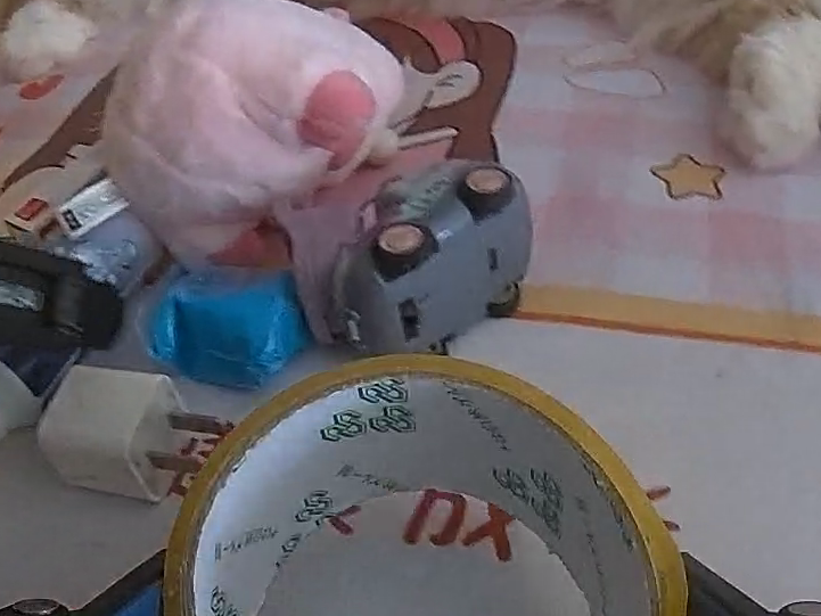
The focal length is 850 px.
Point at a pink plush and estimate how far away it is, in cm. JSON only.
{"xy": [246, 100], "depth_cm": 21.6}
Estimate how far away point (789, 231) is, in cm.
25.4
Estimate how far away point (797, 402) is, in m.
0.211
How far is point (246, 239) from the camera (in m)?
0.242
